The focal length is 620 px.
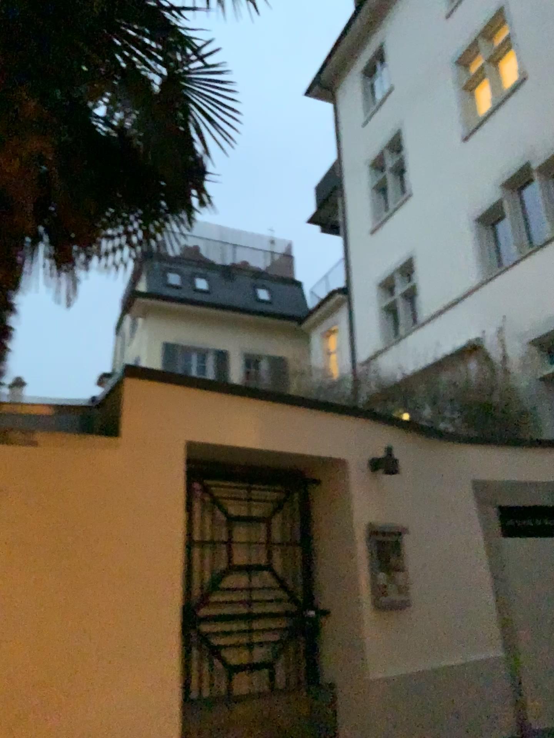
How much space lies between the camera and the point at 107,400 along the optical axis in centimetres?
375

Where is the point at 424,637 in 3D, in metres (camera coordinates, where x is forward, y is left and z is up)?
(4.45, -1.07, -1.99)

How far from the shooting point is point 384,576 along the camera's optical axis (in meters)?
4.46

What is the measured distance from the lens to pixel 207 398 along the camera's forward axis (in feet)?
13.4

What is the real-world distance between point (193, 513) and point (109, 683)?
4.13 feet

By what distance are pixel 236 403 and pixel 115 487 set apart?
1.03 meters

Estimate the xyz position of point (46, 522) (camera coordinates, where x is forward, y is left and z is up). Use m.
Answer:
(3.29, 1.22, -0.85)

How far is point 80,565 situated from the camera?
331 centimetres

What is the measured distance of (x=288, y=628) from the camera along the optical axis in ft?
14.5

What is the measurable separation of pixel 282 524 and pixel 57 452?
1886 millimetres

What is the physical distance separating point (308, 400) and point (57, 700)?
2.51 meters

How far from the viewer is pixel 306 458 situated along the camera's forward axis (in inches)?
179

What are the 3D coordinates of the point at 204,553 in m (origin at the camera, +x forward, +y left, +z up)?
(4.23, 0.48, -1.31)

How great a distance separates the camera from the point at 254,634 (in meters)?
4.24

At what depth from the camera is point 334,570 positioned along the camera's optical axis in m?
4.59

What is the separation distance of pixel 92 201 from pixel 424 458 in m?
3.16

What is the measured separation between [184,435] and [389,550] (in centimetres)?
180

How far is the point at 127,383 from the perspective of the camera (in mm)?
3850
